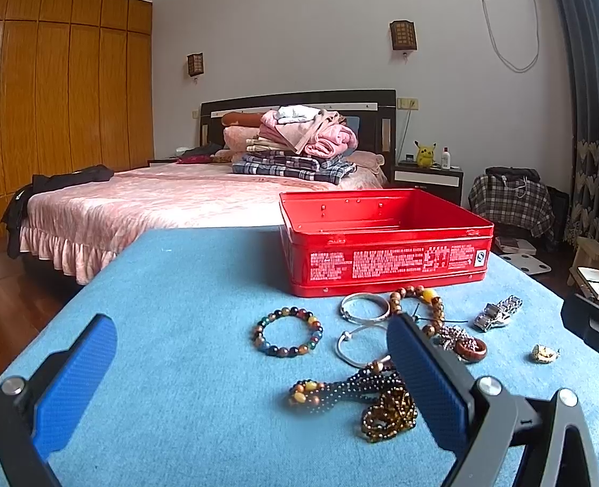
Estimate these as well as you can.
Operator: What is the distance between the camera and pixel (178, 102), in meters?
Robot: 3.312 meters.
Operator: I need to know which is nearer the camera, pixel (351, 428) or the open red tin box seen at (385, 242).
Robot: Pixel (351, 428).
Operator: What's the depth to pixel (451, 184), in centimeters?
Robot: 199.8 centimeters.
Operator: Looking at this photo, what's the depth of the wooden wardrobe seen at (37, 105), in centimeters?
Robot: 214.6 centimeters.
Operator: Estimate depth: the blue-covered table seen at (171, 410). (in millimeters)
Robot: 180 millimeters.
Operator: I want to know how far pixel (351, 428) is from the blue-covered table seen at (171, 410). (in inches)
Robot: 4.5 inches.
